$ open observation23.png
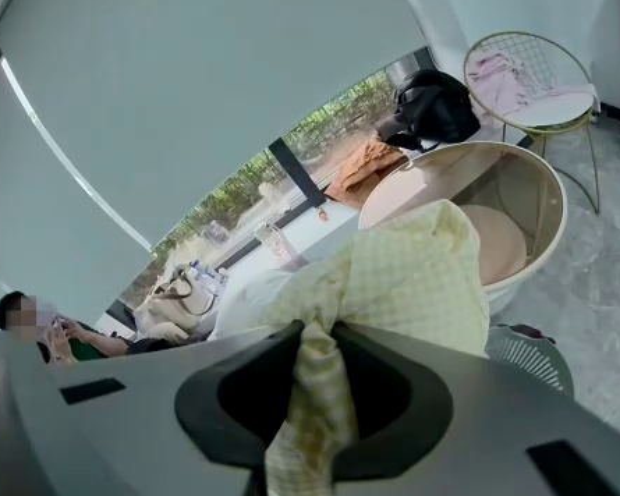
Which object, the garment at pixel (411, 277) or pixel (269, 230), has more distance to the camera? Pixel (269, 230)
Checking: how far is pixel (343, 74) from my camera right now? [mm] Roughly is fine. Roughly 704 mm
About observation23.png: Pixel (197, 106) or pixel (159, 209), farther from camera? Pixel (159, 209)
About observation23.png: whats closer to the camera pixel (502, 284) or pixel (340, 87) Pixel (502, 284)
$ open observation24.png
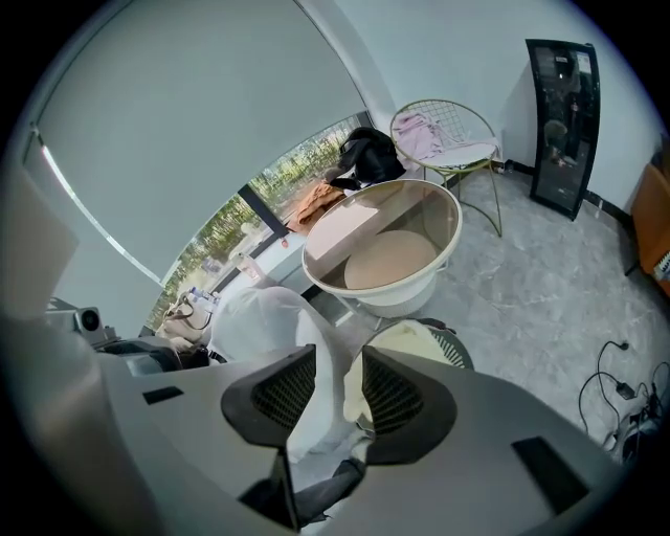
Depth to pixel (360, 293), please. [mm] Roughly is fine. Roughly 405 mm
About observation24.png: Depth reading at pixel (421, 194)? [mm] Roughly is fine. Roughly 607 mm
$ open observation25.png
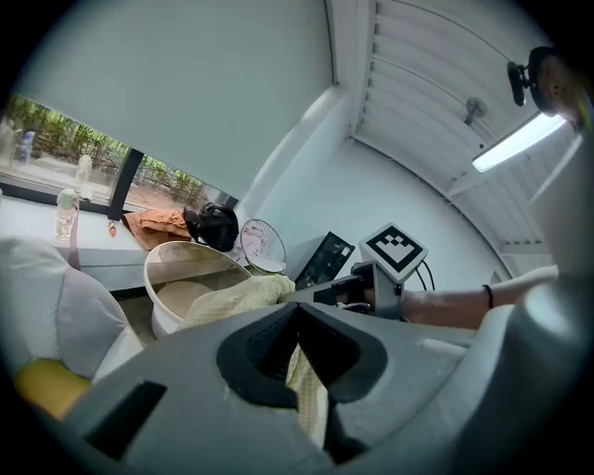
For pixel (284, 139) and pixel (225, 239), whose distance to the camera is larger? Pixel (284, 139)
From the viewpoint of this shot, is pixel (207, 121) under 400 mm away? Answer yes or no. No
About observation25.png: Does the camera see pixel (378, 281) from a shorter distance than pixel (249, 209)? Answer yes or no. Yes
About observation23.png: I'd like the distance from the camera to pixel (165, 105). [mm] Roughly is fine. Roughly 645 mm
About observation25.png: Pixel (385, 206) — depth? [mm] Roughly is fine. Roughly 2031 mm
